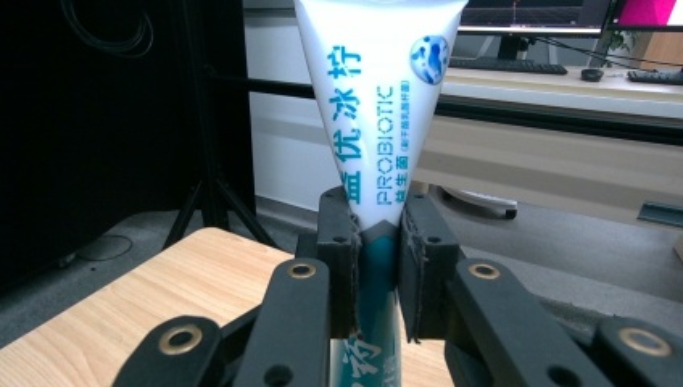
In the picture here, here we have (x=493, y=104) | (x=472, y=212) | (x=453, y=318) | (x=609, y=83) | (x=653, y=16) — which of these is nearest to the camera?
(x=453, y=318)

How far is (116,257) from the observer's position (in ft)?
4.92

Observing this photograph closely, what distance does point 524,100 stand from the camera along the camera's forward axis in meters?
1.08

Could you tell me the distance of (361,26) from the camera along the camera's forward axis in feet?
0.25

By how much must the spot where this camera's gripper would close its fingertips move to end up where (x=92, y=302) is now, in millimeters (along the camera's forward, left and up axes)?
(300, 304, -123)

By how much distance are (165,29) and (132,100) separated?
11.40 inches

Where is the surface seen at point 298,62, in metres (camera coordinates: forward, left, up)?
(1.417, 0.170, 0.531)

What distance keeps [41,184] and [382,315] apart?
147.6 centimetres

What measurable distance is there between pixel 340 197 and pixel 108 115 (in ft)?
4.78

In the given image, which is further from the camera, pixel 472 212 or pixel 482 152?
pixel 472 212

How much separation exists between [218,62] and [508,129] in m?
1.10

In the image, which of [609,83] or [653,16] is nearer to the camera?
[609,83]

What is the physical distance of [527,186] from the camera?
1.23 m

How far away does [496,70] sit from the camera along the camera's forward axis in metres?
1.33

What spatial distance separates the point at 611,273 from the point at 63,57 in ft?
7.03

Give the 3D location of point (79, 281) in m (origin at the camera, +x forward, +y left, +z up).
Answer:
(1.364, 1.026, -0.346)

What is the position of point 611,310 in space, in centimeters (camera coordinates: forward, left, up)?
(123.6, -96.3, -41.7)

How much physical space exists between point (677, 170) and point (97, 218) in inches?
77.60

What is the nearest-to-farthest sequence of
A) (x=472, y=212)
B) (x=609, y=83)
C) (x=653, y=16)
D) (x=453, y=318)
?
1. (x=453, y=318)
2. (x=609, y=83)
3. (x=653, y=16)
4. (x=472, y=212)

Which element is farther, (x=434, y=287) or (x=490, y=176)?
(x=490, y=176)

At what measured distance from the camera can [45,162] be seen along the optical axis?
1153 millimetres

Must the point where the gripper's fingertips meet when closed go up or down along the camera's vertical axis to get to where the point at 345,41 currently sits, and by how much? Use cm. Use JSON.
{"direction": "up", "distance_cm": 4.1}

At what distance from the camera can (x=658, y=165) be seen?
1.03 meters

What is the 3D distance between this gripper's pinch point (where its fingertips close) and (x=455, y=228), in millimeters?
1700

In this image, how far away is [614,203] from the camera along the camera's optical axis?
1.13 metres

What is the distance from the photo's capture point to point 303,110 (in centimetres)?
151.5

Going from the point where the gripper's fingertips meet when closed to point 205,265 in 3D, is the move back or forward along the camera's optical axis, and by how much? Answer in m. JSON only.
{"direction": "forward", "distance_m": 0.366}
